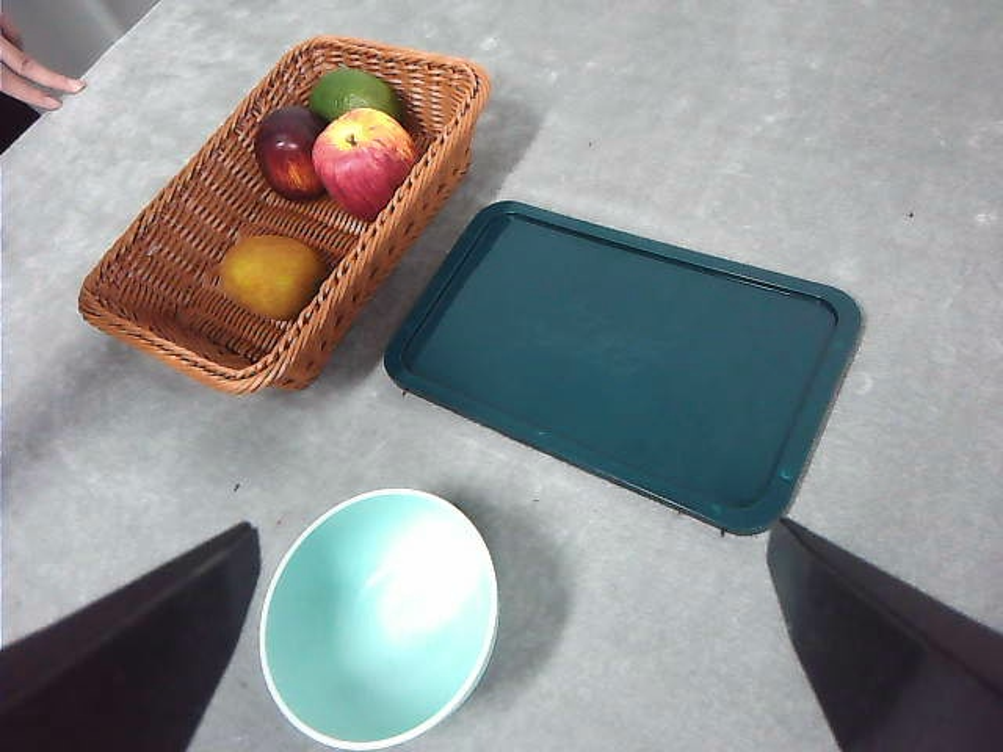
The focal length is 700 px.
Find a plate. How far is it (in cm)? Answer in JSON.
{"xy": [627, 353], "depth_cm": 43.8}
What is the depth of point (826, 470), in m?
0.379
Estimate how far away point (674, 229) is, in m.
0.480
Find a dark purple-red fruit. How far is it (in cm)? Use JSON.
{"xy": [286, 149], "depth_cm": 51.8}
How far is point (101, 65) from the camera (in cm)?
75.5
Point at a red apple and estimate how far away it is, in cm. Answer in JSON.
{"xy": [364, 157], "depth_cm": 47.8}
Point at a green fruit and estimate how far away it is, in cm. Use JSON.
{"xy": [353, 93], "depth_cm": 53.1}
